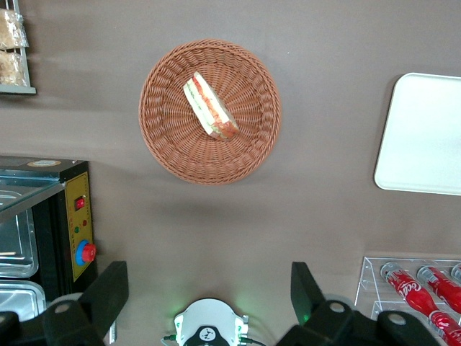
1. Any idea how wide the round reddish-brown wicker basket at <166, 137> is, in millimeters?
292
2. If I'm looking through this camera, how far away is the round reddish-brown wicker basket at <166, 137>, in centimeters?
62.4
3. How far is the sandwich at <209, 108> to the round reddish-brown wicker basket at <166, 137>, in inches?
6.0
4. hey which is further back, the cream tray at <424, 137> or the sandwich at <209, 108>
cream tray
